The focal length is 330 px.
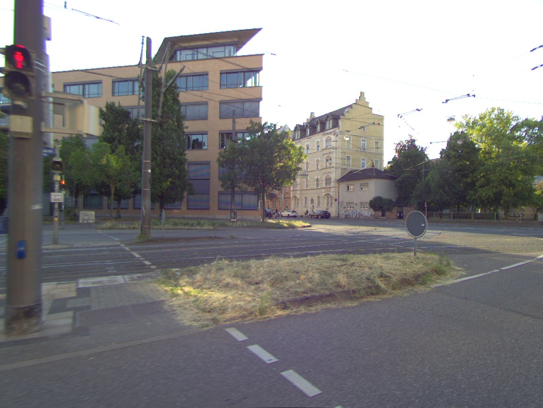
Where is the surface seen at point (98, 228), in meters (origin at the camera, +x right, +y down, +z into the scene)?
(-11.67, 1.61, 23.45)

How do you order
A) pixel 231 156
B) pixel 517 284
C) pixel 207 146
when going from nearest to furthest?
pixel 517 284 < pixel 231 156 < pixel 207 146

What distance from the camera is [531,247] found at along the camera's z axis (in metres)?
10.9

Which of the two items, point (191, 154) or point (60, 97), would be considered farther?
point (191, 154)

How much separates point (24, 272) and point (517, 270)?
10.7 m

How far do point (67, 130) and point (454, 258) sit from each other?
9106mm

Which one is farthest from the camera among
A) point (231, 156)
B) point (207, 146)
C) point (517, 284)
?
point (207, 146)

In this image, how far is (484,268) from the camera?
7.52 meters

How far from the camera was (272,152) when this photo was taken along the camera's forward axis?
28.4 metres

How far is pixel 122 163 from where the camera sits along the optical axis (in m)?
25.6

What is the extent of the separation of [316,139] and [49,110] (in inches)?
2475

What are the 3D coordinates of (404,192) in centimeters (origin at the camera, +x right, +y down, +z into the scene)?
(2079, -168, 5113)

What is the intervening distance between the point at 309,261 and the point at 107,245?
339 inches

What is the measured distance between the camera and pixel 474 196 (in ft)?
123

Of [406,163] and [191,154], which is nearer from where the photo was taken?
[191,154]

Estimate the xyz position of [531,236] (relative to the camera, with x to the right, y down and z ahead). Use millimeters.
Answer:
(12526, 1481, 15280)

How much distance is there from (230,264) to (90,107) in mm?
3828

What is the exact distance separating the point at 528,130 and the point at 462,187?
35.6 meters

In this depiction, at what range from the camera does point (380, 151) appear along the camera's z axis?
66102mm

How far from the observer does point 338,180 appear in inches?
2363

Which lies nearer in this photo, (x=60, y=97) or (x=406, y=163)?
(x=60, y=97)

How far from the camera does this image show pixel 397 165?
51.7m

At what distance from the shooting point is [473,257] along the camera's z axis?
29.3ft
